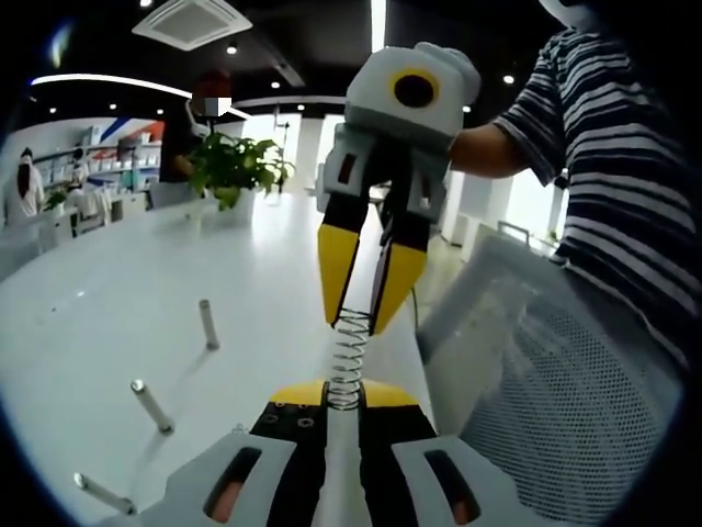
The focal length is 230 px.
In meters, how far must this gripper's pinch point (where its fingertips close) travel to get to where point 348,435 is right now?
0.08

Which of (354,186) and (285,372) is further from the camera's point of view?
(285,372)

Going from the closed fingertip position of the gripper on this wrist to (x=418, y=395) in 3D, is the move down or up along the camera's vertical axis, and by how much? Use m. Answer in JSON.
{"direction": "down", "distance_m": 0.064}

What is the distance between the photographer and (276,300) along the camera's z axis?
1.084 ft

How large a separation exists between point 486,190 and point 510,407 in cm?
455.0

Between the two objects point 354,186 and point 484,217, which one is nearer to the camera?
point 354,186

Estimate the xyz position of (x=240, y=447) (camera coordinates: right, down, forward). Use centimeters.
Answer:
(-3.1, 5.1, 4.8)

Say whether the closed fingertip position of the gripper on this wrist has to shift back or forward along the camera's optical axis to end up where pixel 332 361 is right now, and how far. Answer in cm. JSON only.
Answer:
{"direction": "forward", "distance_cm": 11.9}

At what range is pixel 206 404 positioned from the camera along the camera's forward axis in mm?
151

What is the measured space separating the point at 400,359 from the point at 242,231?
0.60 metres

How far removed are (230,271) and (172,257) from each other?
0.18 metres

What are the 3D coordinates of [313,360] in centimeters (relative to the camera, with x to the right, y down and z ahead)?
(-3.6, 9.3, 23.2)

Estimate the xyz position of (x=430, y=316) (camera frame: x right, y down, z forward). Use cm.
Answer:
(11.5, 6.2, 30.5)

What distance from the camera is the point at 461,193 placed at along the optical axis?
3.97 m

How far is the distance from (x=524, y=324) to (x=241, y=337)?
1.030ft

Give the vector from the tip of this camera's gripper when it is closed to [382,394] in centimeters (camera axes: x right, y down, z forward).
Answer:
(1.1, -0.6, -2.6)

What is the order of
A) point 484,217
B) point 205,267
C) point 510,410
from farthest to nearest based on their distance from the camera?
point 484,217 > point 205,267 > point 510,410

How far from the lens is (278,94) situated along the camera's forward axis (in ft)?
11.70

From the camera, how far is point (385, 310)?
0.11 metres

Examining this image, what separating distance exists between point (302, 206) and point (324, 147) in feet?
12.60

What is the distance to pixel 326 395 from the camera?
9.4 centimetres

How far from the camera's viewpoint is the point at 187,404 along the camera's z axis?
0.14 meters

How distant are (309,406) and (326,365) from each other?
153 millimetres

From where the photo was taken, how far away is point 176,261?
39.6 cm

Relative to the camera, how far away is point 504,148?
0.779 feet

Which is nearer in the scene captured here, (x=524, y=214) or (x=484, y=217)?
(x=524, y=214)

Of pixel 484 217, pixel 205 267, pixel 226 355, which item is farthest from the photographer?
pixel 484 217
